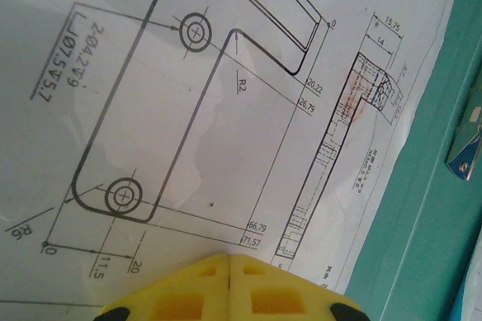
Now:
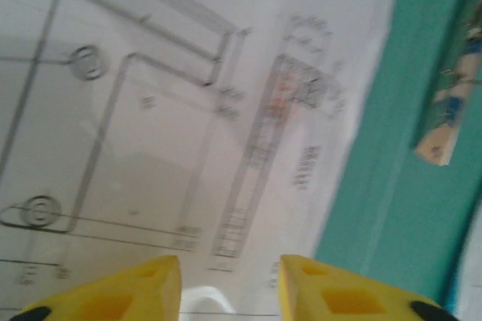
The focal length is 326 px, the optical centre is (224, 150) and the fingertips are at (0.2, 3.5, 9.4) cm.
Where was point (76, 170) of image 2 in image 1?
[165, 152]
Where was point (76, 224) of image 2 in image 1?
[155, 213]
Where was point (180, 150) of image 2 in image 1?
[260, 141]
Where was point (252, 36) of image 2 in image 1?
[336, 30]
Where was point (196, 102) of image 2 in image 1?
[282, 91]
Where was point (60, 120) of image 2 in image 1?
[158, 93]
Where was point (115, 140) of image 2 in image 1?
[206, 122]
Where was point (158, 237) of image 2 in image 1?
[229, 232]
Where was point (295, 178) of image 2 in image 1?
[354, 181]
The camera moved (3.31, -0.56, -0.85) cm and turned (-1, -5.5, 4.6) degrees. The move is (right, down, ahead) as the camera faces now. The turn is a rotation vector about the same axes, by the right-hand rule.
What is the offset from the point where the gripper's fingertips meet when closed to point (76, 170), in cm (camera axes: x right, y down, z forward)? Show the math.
Match in image 1: (165, 152)
Lens distortion: small
Corrected for the turn = (165, 152) rotated by (1, 5.5, -4.6) degrees = (197, 150)
Parallax in x = 197 - 76 = 121 px
Pixels from centre = 197 - 224 = -27 px
Depth = (focal length × move right - pixels from centre × move ahead) / parallax = (326 × 3.31 - (-27) × (-0.85)) / 121 = (1079.06 - 22.95) / 121 = 1056.11 / 121 = 8.7 cm
Right of the camera = (x - centre x) × depth / focal length = (76 - 224) × 8.7 / 326 = -3.9 cm
Down from the camera = (y - centre y) × depth / focal length = (170 - 150) × 8.7 / 326 = 0.5 cm
Offset = (right, down, depth) - fingertips = (-3.9, 0.5, 8.7) - (0.2, 3.5, 9.4) = (-4.1, -3.0, -0.7) cm
Is that point where the fingertips would close? no
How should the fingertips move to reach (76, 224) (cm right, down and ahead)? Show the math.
Match in image 1: (155, 213)
Lens distortion: small
Corrected for the turn = (155, 213) rotated by (1, 5.5, -4.6) degrees = (192, 210)
Parallax in x = 192 - 76 = 116 px
Pixels from centre = 192 - 224 = -32 px
Depth = (focal length × move right - pixels from centre × move ahead) / parallax = (326 × 3.31 - (-32) × (-0.85)) / 116 = (1079.06 - 27.2) / 116 = 1051.86 / 116 = 9.1 cm
Right of the camera = (x - centre x) × depth / focal length = (76 - 224) × 9.1 / 326 = -4.1 cm
Down from the camera = (y - centre y) × depth / focal length = (224 - 150) × 9.1 / 326 = 2.1 cm
Offset = (right, down, depth) - fingertips = (-4.1, 2.1, 9.1) - (0.2, 3.5, 9.4) = (-4.3, -1.4, -0.3) cm
Is that point where the fingertips would close? maybe
